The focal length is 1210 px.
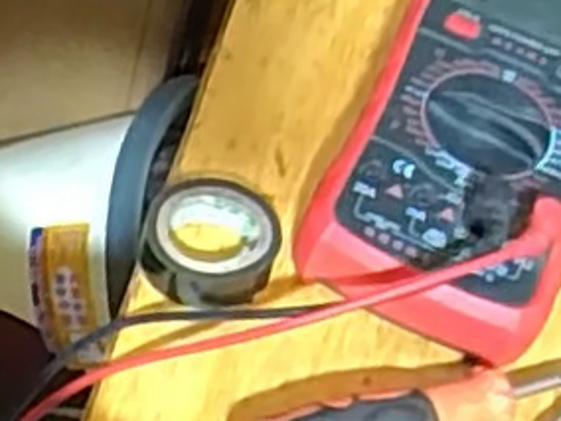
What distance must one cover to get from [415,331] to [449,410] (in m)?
0.039

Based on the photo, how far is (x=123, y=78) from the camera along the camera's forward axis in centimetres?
89.1

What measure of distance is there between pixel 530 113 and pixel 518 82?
0.017 m

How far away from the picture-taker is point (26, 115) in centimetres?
93.4

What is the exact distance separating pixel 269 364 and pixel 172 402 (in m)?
0.036

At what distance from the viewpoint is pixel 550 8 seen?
1.608 ft

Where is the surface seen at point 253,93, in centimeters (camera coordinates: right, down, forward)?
(-1.1, -4.8, 49.7)

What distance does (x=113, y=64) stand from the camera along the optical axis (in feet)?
2.887

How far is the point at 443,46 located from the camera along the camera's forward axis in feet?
1.526

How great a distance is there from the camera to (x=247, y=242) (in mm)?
434

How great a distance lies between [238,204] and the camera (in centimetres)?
43.9

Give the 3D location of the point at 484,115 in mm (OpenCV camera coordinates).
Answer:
(73, -34, 446)

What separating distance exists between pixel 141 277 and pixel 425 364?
103 mm

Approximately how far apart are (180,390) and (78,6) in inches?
19.36

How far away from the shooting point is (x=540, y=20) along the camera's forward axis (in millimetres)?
483

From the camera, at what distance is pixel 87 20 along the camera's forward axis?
2.781ft

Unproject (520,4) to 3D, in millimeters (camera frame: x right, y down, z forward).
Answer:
(93, -81, 487)

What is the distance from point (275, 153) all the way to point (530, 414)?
0.136 m
